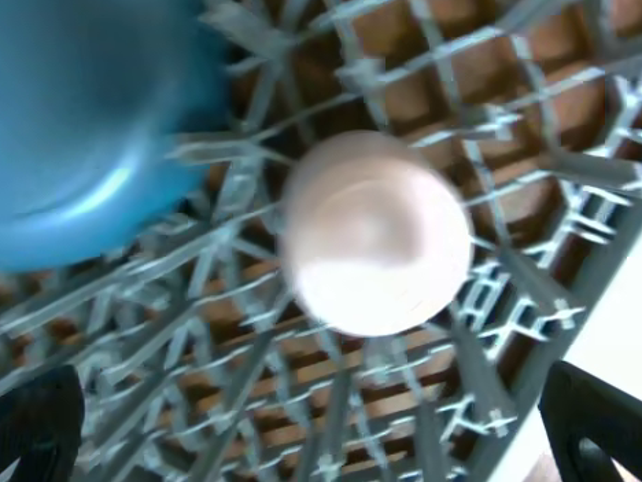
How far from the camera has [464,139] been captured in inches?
8.97

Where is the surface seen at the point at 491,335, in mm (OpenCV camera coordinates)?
(96, 53, 250)

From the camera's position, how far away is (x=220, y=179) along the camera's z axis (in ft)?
0.829

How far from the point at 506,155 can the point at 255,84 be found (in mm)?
138

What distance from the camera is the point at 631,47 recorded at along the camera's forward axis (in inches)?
7.74

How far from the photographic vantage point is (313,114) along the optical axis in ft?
0.768

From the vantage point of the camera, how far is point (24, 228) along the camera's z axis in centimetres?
18.6

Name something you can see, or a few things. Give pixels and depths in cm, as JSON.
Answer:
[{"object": "blue plate", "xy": [32, 117], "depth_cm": 16.8}, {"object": "pinkish-white cup", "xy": [376, 234], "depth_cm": 13.1}]

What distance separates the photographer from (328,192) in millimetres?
133

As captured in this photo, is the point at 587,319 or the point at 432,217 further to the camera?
the point at 587,319

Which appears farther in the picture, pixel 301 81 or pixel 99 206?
pixel 301 81

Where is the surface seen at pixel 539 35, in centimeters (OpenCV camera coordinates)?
(10.8, -10.2, 21.8)

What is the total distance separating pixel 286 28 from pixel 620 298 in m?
0.217

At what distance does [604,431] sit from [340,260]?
76 millimetres

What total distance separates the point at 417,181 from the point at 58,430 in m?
0.108

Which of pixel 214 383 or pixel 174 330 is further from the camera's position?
pixel 214 383

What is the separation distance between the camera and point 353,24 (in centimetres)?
22.3

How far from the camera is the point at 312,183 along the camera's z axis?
138 mm
